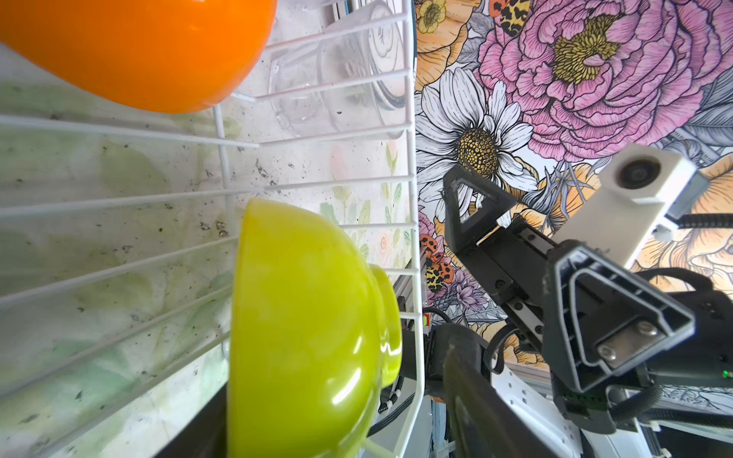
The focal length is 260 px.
1. I want to know how far the lime-green bowl @ (309, 317) is from the camera. [centimeters]
6.7
2. Give me the depth of the surface at (199, 23). [centimeters]
8.8
3. What's the difference between how far the surface at (604, 264) is and how far the surface at (521, 424) is from the camera? [centimeters]
5.5
4. Work out how far the surface at (567, 410) is from the camera's viewpoint. [centimeters]
25.1
